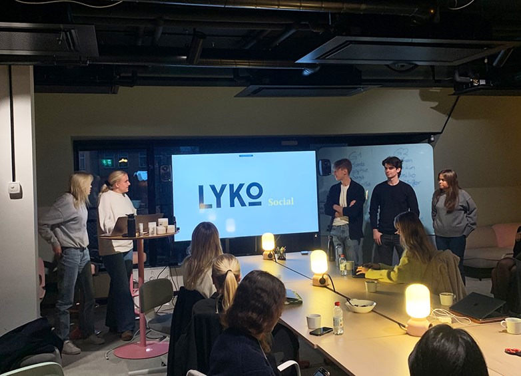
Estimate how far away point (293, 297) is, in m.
3.268
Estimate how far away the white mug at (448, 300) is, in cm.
297.3
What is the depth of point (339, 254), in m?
4.539
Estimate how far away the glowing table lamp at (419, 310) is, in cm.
260.2
